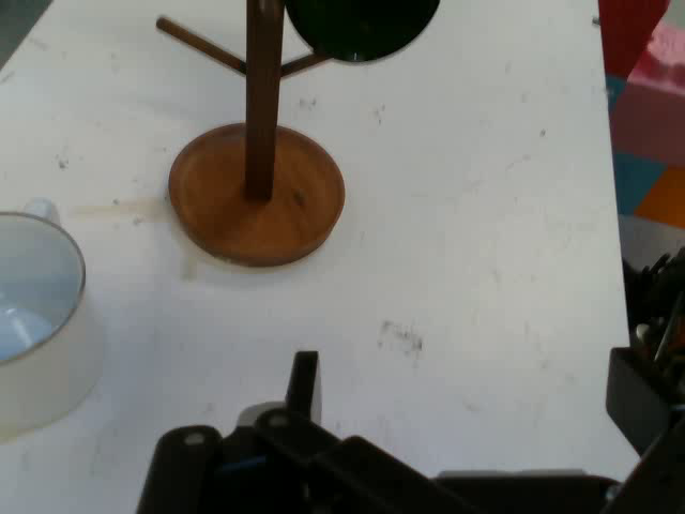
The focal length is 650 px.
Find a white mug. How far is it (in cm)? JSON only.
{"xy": [50, 345], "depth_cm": 36.2}
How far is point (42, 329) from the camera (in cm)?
46.4
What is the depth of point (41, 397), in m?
0.396
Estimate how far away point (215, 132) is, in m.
0.582
